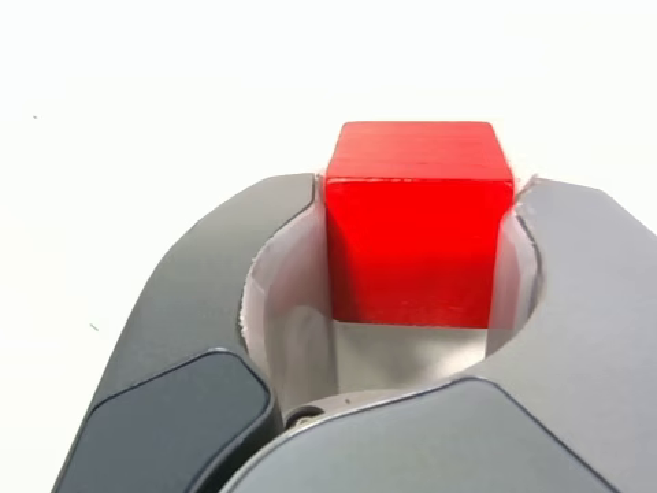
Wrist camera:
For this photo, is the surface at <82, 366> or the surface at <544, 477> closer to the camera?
The surface at <544, 477>.
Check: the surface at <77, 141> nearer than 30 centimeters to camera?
Yes.
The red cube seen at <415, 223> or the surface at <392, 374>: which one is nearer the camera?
The red cube seen at <415, 223>.
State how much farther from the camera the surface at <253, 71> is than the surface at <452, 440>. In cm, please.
8.9 centimeters.
